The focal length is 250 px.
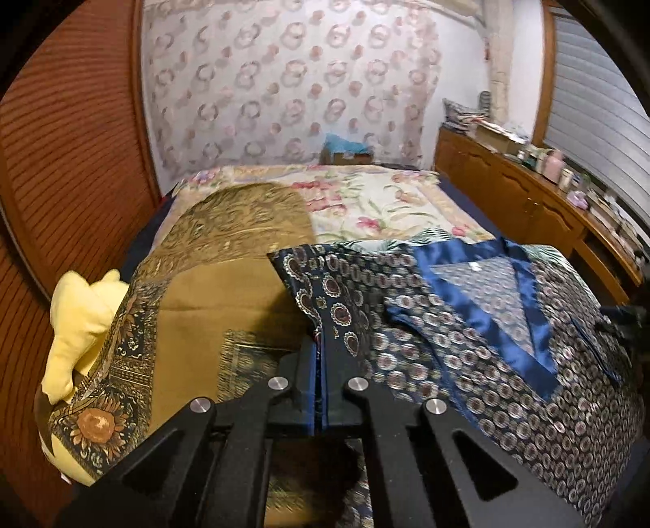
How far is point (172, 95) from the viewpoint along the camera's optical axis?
126.0cm

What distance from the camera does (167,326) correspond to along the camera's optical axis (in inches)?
5.74

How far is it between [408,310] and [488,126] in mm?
1844

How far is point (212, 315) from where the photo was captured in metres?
0.149

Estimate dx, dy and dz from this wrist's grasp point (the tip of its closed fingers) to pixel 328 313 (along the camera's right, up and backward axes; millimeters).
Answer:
(6, 13, -9)

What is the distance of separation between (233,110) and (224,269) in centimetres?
181.8

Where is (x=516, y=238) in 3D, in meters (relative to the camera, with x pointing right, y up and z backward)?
(1.248, 0.224, -1.220)

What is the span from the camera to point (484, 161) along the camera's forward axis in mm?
1377

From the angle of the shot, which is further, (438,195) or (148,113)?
(148,113)

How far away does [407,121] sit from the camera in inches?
65.72

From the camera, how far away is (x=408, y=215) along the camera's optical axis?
2.966ft

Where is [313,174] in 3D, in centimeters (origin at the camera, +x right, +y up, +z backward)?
(-2.6, 47.6, -115.1)

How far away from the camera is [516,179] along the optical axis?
113.1 cm

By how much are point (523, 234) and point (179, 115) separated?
2485mm

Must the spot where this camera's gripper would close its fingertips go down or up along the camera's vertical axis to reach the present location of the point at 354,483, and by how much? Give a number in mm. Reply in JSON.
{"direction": "down", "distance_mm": 76}

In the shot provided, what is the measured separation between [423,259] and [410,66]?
1.984 metres

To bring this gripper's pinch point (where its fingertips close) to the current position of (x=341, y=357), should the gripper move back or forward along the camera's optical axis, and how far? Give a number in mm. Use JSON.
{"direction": "back", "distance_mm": 37}

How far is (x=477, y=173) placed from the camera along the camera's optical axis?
1466 millimetres

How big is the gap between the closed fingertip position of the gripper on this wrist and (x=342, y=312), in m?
0.026

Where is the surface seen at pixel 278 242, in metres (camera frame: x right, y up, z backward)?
(-0.033, 0.025, -0.203)

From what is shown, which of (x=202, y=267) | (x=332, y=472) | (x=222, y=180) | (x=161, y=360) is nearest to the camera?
(x=332, y=472)

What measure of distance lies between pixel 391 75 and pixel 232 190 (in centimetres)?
193.5

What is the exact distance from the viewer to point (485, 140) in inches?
52.07

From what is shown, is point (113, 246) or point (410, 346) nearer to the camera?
point (410, 346)

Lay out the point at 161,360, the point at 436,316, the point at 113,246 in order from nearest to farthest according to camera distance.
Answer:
1. the point at 161,360
2. the point at 436,316
3. the point at 113,246

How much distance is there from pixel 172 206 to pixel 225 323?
0.918 metres

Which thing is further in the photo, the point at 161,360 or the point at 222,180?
the point at 222,180
